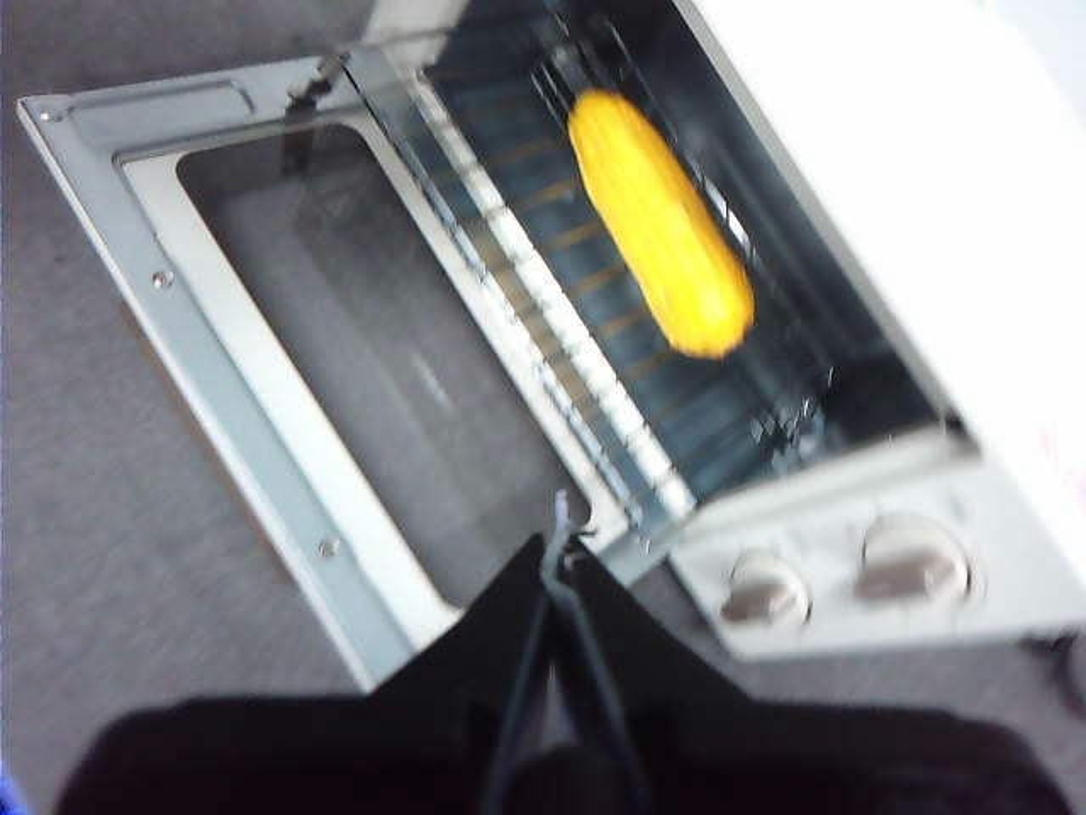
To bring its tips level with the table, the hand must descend 22.1 centimetres.
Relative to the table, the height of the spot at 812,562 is 11.2 centimetres.
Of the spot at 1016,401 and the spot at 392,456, the spot at 1016,401 is higher.
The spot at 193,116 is 4.0 centimetres above the table.
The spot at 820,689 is 0.0 centimetres above the table.
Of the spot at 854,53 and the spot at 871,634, the spot at 871,634 is lower.
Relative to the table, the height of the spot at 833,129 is 21.1 centimetres.
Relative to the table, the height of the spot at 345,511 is 3.9 centimetres.
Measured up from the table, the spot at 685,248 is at 11.4 centimetres.
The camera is 33.8 centimetres above the table.
